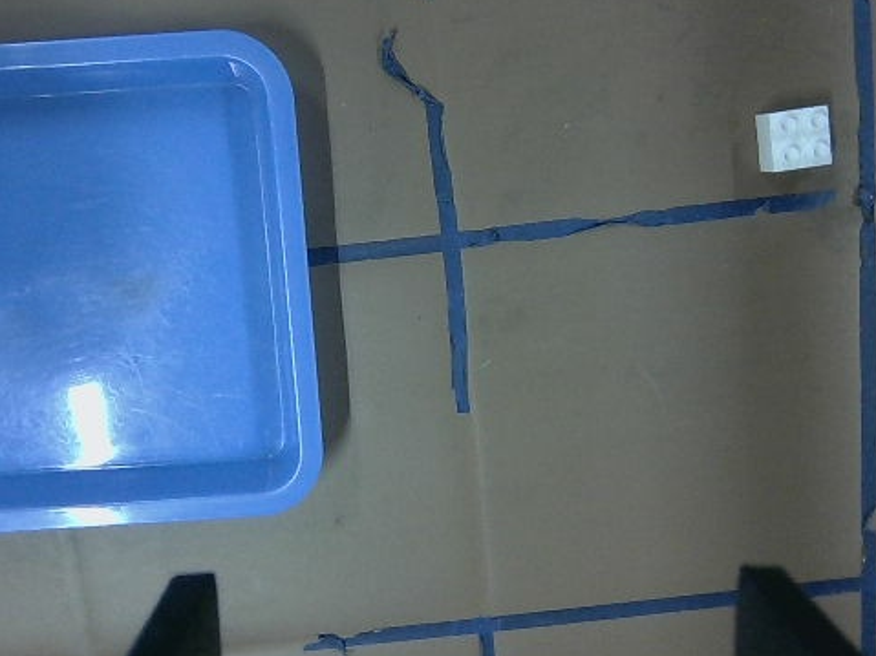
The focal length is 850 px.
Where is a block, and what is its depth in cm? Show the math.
Position in the image: (794, 136)
Opposite edges: (791, 110), (797, 169)
Size in the image = √((797 - 791)² + (169 - 110)²) = 59 px
True size ≈ 3.2 cm
Depth = focal length · true size / size in the image = 850 · 3.2 / 59 = 46.1 cm
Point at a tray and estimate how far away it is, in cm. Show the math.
Position in the image: (66, 313)
Opposite edges: (43, 43), (73, 524)
Size in the image = √((73 - 43)² + (524 - 43)²) = 482 px
True size ≈ 26.2 cm
Depth = focal length · true size / size in the image = 850 · 26.2 / 482 = 46.2 cm
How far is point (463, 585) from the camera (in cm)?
51.8
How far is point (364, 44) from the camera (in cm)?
46.3
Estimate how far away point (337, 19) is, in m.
0.460
